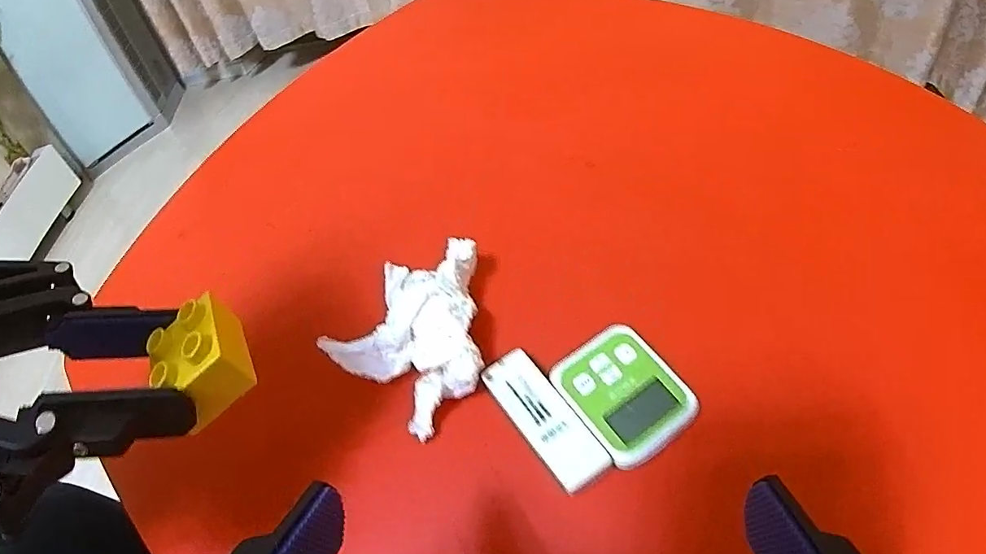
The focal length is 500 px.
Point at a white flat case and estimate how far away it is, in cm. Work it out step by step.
Pixel: (546, 427)
Edge pixels: (524, 437), (566, 403)
Size in the image = √((566 − 524)² + (437 − 403)²) = 54 px
True size ≈ 1.9 cm
Distance = focal length × true size ÷ size in the image = 500 × 1.9 ÷ 54 = 17.6 cm
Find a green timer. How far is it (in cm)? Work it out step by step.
Pixel: (627, 394)
Edge pixels: (586, 342), (664, 443)
Size in the image = √((664 − 586)² + (443 − 342)²) = 128 px
True size ≈ 4.9 cm
Distance = focal length × true size ÷ size in the image = 500 × 4.9 ÷ 128 = 19.1 cm
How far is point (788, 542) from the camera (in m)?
0.087
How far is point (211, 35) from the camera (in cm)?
121.1
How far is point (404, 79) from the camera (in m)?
0.326
